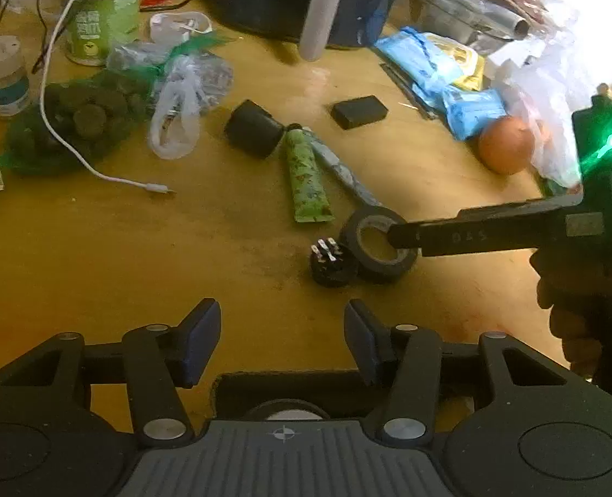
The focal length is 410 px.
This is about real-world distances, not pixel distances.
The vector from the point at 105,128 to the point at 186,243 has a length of 13cm.
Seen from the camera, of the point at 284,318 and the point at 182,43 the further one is the point at 182,43.
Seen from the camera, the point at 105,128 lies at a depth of 32cm.
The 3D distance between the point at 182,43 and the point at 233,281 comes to 28cm.
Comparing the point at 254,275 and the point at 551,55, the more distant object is the point at 551,55.
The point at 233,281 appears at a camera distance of 32cm.
